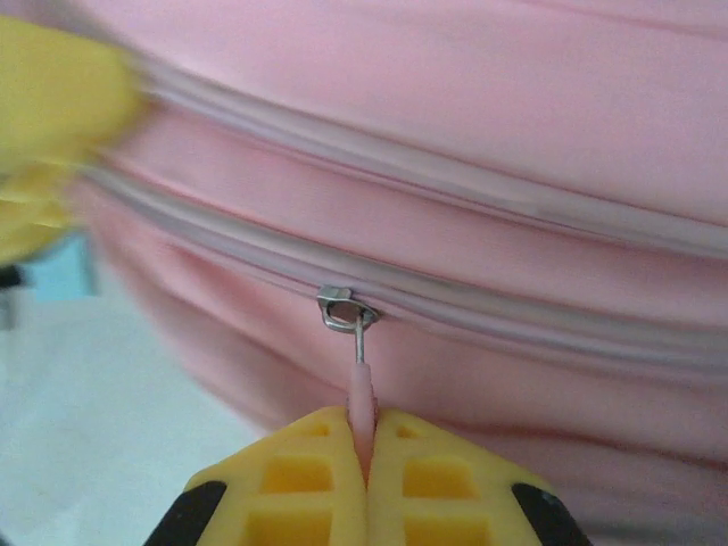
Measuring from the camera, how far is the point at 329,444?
0.075 meters

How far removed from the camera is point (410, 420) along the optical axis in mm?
85

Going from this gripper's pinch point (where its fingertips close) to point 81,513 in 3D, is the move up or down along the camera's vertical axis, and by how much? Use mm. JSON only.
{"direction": "down", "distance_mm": 108}

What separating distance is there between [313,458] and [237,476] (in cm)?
1.2

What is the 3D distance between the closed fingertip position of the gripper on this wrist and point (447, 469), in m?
0.026

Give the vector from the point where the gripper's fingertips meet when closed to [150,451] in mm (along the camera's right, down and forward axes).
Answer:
(-112, 60, 138)

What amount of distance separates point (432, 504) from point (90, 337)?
0.806ft

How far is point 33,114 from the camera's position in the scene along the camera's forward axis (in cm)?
9.1

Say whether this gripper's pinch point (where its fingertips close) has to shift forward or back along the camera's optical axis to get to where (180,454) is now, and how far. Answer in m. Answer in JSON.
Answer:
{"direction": "forward", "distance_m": 0.129}

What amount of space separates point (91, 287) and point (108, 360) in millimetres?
41

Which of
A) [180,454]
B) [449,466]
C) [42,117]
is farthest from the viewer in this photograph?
[180,454]

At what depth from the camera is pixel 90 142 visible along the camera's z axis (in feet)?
0.342

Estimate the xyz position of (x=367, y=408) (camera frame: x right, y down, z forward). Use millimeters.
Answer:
(1, 26, 84)

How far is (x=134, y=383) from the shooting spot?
0.234 m

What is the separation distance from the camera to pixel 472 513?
5.9 centimetres

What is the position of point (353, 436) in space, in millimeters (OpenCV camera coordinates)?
(-1, 29, 79)

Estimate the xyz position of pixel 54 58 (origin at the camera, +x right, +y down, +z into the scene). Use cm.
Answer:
(-6.6, -4.6, 9.5)

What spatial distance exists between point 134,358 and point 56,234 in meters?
0.120

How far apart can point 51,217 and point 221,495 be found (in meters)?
0.098

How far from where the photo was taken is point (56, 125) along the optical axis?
94 mm

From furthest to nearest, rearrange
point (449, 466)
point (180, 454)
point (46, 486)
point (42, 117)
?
point (46, 486)
point (180, 454)
point (42, 117)
point (449, 466)

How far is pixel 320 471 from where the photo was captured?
7.2 centimetres

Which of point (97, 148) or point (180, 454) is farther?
point (180, 454)

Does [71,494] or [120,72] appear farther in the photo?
[71,494]

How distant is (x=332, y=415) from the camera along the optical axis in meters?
0.086
